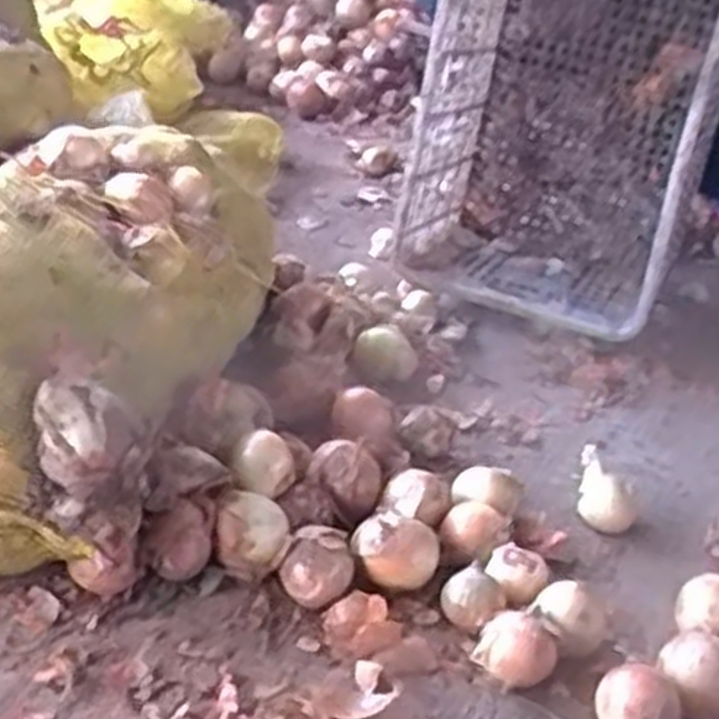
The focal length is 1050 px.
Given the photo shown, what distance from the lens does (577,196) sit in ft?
5.16

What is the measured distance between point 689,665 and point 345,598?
28.3cm

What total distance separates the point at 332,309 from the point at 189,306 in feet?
0.93

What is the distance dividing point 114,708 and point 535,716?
1.093ft

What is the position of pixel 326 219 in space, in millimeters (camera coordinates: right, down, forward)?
(-52, -220, 1657)

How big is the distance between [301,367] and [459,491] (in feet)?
0.78

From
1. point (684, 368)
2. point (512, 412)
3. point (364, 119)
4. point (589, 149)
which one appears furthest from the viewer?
point (364, 119)

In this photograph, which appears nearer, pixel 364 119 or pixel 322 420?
pixel 322 420

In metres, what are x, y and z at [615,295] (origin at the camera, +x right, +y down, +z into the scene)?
(0.358, -0.089, 1.466)

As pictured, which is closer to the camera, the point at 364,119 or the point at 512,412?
the point at 512,412

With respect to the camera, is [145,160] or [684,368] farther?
[684,368]

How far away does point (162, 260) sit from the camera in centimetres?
102.0

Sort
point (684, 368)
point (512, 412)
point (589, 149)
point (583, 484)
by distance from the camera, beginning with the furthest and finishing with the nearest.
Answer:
point (589, 149) > point (684, 368) > point (512, 412) > point (583, 484)

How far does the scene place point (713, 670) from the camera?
0.84 m

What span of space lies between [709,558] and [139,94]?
3.738ft

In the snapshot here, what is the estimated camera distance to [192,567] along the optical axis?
89.7 cm

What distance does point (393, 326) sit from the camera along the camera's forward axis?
50.54 inches

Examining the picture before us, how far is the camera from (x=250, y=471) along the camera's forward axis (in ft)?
3.15

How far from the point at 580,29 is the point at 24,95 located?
764 mm

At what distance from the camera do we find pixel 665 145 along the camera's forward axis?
1498mm

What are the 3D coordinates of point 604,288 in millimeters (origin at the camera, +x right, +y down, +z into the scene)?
(349, -101, 1497)

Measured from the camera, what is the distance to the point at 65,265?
0.94m

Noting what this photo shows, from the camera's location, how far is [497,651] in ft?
2.82
